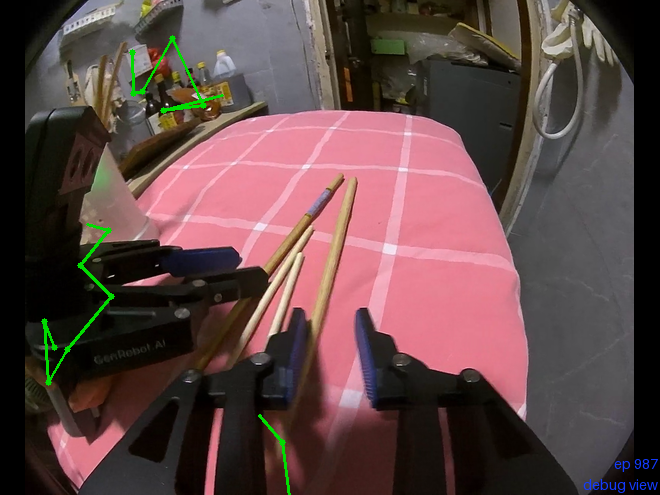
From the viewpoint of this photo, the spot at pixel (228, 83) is 58 cm away.
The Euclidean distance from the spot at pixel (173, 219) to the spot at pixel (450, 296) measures 29 cm.
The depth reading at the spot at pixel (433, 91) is 76 cm.
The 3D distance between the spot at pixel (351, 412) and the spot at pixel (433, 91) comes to 113 cm.
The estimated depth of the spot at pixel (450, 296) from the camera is 13 cm.
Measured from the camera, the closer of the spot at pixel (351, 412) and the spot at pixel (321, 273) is the spot at pixel (351, 412).
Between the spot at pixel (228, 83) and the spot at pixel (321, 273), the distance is 79 cm.
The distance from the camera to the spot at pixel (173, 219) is 23 cm.
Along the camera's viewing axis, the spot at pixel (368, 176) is 22 cm out.
